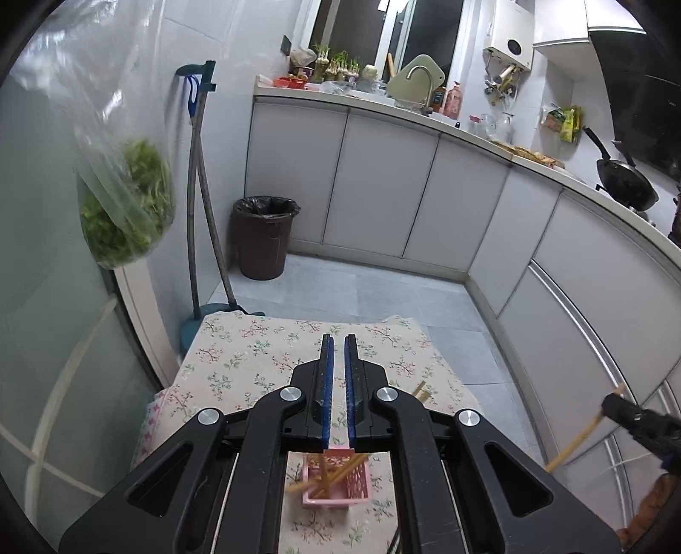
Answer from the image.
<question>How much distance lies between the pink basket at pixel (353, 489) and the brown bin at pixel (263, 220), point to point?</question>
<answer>about 88.0 cm</answer>
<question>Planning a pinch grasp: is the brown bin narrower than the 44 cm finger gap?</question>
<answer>yes</answer>
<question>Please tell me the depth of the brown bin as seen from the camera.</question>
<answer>about 92.7 cm</answer>
